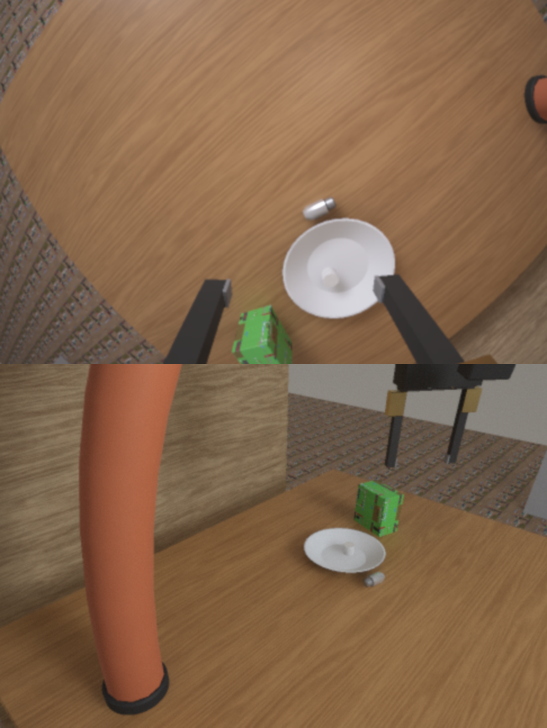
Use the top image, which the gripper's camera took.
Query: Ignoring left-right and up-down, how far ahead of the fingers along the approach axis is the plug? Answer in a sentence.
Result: Measured along the approach axis, the fingertips are short of the plug by 232mm.
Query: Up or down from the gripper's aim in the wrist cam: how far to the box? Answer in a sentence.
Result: The vertical component of the box's offset from the gripper axis, in the wrist image, is 197mm down.
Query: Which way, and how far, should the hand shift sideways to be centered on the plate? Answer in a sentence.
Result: Centering the tool tip on the plate calls for a sideways translation of 88mm right.
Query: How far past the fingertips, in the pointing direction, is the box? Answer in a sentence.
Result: The fingertips would come level with the box after a forward move of 160mm.
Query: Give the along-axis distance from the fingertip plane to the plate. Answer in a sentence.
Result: The remaining forward travel before the fingers are even with the plate is 249mm.
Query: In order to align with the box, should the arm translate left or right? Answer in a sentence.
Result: In the photo, the box is found to the left of the gripper.
